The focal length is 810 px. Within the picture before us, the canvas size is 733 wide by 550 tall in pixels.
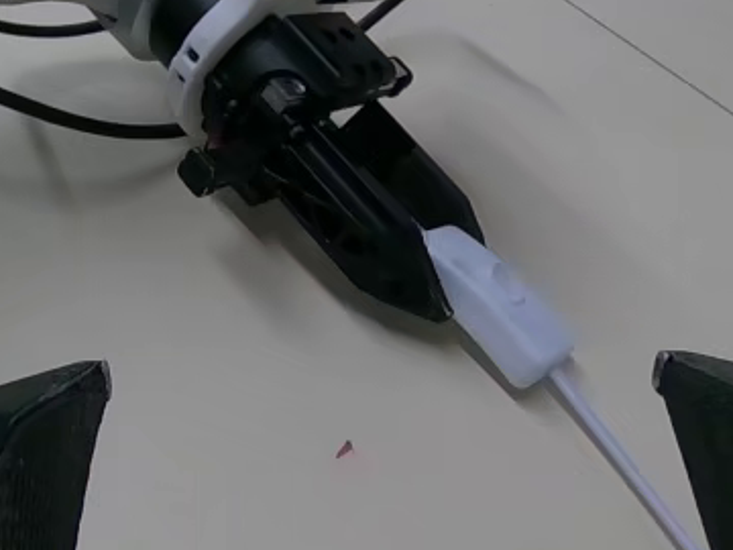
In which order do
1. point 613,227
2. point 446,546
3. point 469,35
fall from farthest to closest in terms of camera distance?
point 469,35 → point 613,227 → point 446,546

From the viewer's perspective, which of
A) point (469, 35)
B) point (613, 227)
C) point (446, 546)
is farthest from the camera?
point (469, 35)

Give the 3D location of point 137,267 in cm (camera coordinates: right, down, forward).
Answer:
(-8.0, -0.2, 27.6)

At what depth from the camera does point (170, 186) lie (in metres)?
0.303

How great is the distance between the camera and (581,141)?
33.9 centimetres

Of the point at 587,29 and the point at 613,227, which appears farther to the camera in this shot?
the point at 587,29

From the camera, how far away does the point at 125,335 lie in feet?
0.841

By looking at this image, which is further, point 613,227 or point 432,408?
point 613,227

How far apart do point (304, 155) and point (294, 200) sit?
16 mm

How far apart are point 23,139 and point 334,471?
0.190m

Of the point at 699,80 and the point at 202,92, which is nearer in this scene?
the point at 202,92

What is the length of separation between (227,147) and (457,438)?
0.115 metres

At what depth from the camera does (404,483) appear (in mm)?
228

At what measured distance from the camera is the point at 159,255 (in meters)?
0.280

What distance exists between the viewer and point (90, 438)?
95 millimetres

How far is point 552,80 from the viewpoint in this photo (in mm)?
366

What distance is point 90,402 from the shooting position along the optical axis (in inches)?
3.70

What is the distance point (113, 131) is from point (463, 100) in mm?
147

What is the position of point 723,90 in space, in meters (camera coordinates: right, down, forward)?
(0.157, -0.081, 0.371)

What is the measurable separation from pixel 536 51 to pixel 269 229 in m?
0.167

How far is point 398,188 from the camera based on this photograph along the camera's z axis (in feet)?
0.908

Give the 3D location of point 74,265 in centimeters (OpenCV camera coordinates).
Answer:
(-10.2, -0.3, 27.4)
